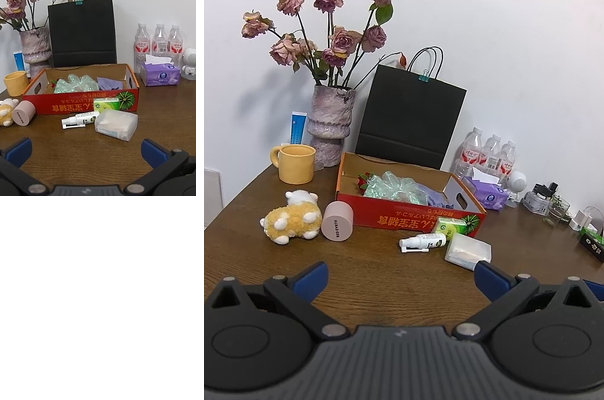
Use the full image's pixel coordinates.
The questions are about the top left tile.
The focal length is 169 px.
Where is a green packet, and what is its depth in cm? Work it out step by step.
Position in the image: (106, 104)
Endpoints: (93, 106), (119, 104)
Span in the image = √((119 − 93)² + (106 − 104)²) = 26 px
True span ≈ 6.7 cm
Depth = focal length × true span ÷ span in the image = 169 × 6.7 ÷ 26 = 43.5 cm
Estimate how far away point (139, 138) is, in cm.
35.7
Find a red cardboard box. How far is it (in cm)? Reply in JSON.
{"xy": [64, 106], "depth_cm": 46.1}
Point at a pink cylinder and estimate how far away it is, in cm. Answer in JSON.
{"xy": [23, 113], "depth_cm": 42.1}
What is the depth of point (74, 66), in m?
0.646
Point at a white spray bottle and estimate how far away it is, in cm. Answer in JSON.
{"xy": [79, 119], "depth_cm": 41.1}
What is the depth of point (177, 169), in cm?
6.9
